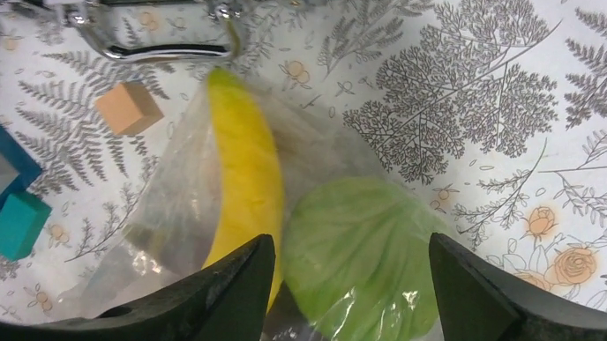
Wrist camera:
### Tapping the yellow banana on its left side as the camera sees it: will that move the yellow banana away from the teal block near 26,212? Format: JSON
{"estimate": "yes"}

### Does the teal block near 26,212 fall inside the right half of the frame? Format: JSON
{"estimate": "no"}

